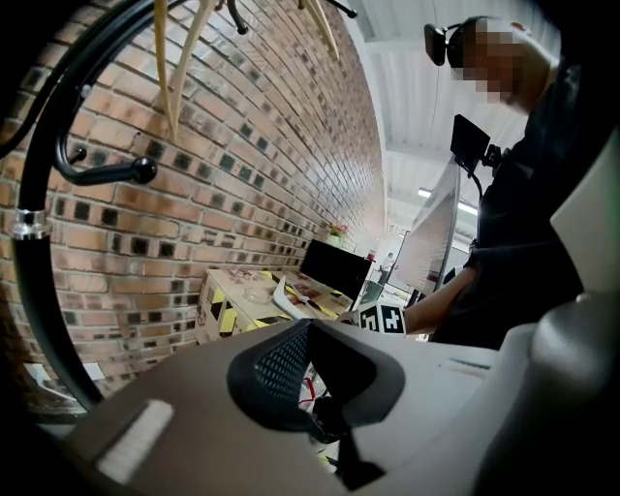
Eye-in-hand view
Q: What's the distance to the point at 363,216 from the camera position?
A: The depth is 75.4in.
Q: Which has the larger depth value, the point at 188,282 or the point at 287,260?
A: The point at 287,260 is farther.
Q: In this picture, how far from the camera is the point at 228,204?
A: 17.1in, roughly.
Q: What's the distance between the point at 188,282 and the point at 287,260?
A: Around 20.0in, point to point.
